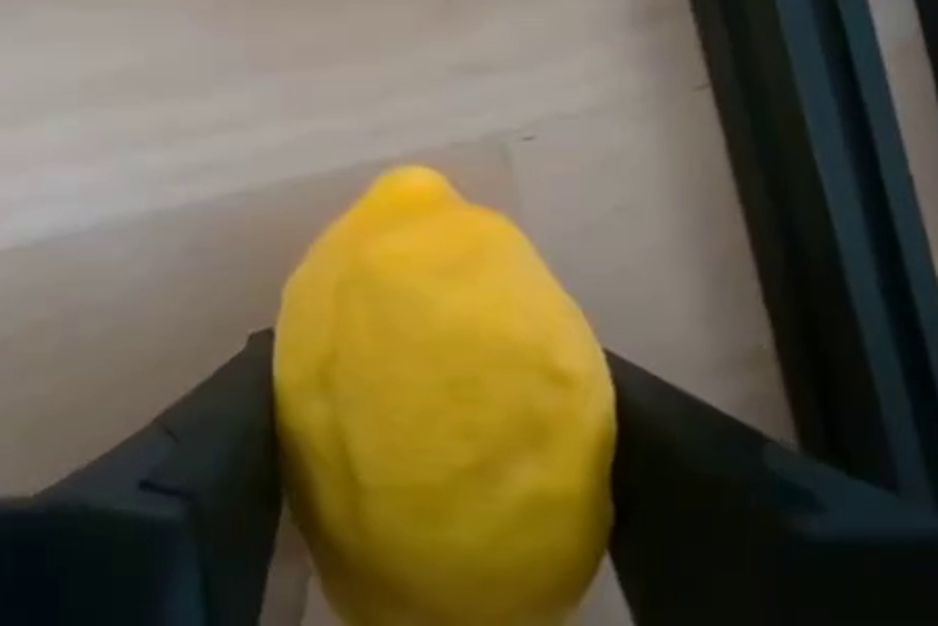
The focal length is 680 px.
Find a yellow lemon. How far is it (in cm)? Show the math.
Pixel: (442, 378)
Opposite edges: (276, 396), (613, 396)
Size in the image = 613 - 276 = 337 px
Real size: about 4.2 cm
Distance from the camera = focal length * real size / size in the image = 680 * 4.2 / 337 = 8.5 cm
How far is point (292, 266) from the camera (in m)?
0.121
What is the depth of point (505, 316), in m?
0.081
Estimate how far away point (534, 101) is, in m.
0.130
